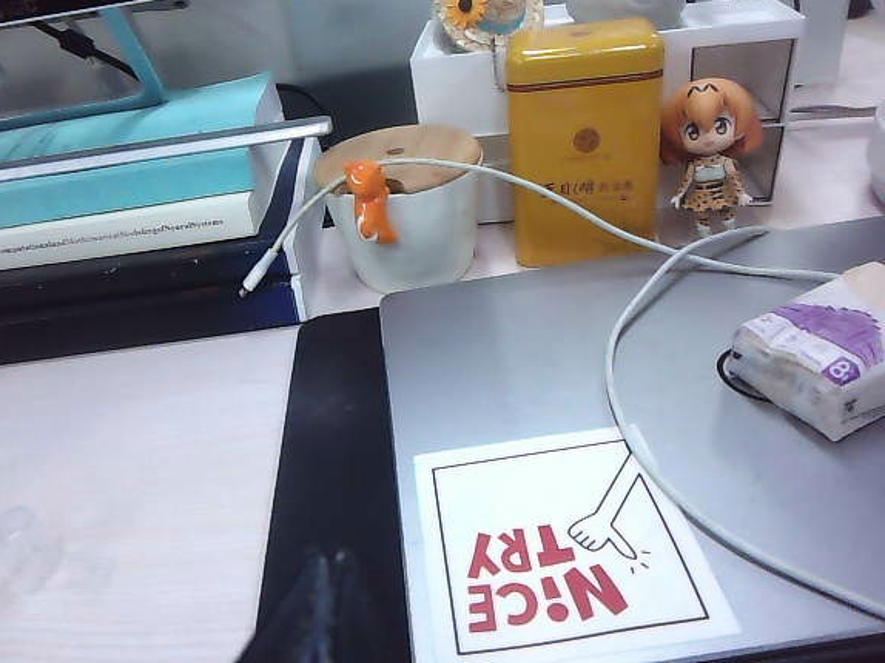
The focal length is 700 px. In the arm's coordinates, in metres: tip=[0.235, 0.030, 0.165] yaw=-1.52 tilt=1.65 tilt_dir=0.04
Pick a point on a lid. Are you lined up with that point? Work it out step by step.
Lid: pixel (26, 545)
Going straight down, the gripper lands: below the picture
Error right in the picture ≈ -0.181 m
Error up in the picture ≈ 0.153 m
Picture right, in the arm's axes = (cos(yaw), sin(yaw)) = (cos(-1.52), sin(-1.52)) = (0.051, -0.999)
Picture up, in the arm's axes = (-sin(yaw), cos(yaw)) = (0.999, 0.051)
Move = error right × picture right + error up × picture up = -0.181 × (0.051, -0.999) + 0.153 × (0.999, 0.051) = (0.144, 0.189) m
Target = tip + move = (0.235, 0.030) + (0.144, 0.189) = (0.379, 0.219) m
Distance to move = √(0.144² + 0.189²) = 0.238 m
Lined up (within 0.02 m)? 0.238 ≥ 0.02, so no
